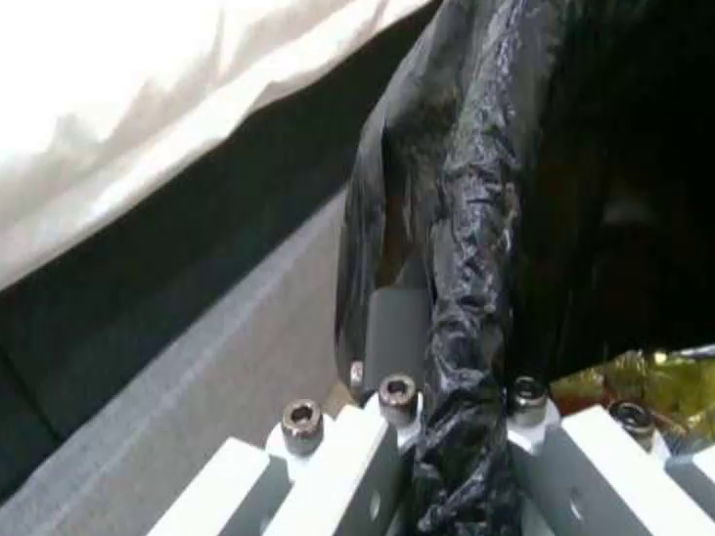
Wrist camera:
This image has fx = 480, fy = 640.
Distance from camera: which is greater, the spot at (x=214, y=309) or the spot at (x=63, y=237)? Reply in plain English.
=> The spot at (x=214, y=309) is more distant.
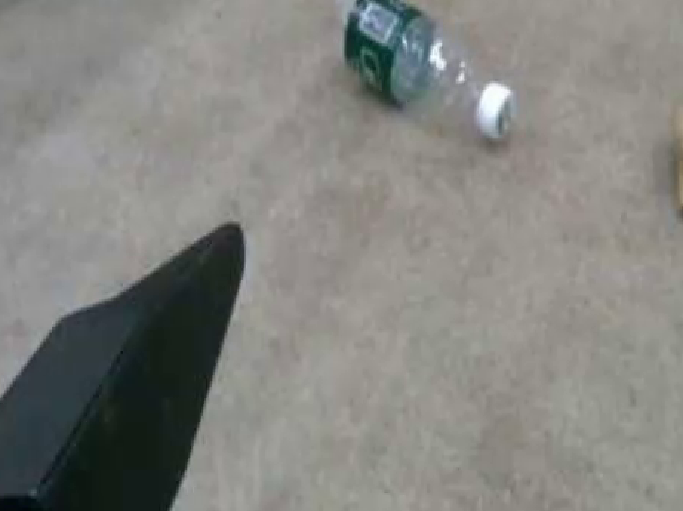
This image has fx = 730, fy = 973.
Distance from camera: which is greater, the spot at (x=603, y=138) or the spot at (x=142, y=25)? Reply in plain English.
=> The spot at (x=142, y=25) is more distant.
